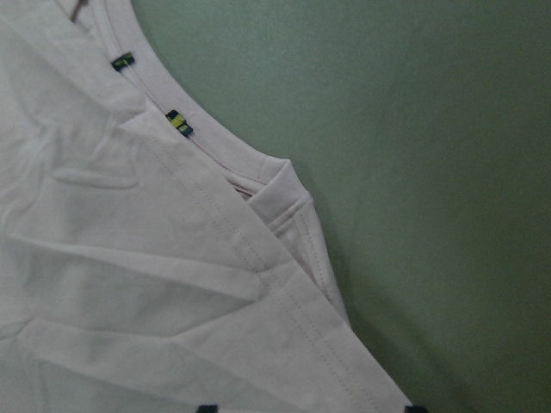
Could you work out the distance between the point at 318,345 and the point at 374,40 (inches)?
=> 6.3 inches
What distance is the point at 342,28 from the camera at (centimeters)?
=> 21.6 centimeters
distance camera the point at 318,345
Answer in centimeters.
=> 19.3 centimeters
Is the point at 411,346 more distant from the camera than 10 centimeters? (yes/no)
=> Yes
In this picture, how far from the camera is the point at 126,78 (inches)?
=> 8.7 inches
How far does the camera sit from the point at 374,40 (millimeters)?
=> 214 millimeters
